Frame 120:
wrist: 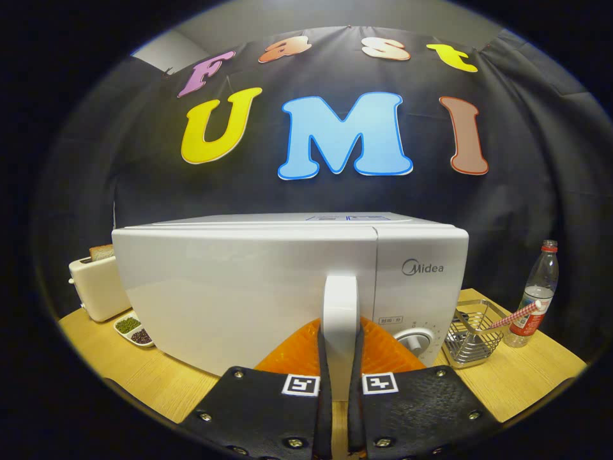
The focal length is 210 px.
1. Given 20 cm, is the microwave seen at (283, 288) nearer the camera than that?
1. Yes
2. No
1
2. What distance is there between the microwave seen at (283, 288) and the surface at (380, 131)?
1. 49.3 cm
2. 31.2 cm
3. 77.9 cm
1
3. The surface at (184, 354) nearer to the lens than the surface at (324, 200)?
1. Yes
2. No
1
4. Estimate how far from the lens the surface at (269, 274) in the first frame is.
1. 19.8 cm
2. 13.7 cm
2
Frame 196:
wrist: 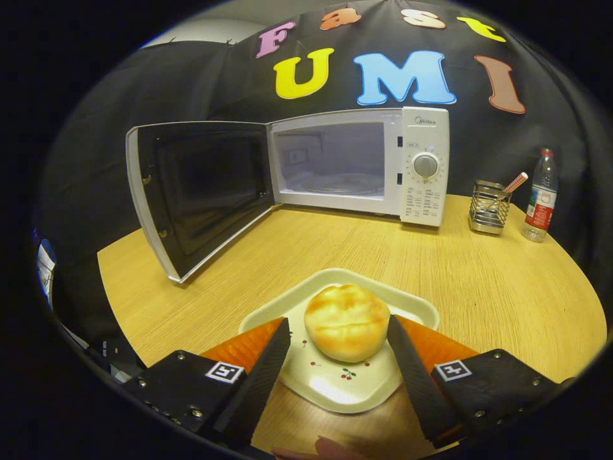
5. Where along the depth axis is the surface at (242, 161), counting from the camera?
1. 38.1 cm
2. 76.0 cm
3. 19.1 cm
1
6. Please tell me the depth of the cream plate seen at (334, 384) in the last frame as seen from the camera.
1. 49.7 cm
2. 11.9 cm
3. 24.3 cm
2
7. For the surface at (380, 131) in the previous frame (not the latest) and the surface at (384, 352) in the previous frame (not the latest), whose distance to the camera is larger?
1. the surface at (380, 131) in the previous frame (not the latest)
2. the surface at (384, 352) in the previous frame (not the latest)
1
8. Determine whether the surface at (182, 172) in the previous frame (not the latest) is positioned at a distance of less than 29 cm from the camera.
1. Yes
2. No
2
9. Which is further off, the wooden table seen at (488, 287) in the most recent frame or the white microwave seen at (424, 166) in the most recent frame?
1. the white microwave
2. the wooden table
1
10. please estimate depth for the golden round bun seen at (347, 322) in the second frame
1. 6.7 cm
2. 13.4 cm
2
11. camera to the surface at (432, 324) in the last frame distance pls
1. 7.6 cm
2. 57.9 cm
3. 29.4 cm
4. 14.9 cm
4
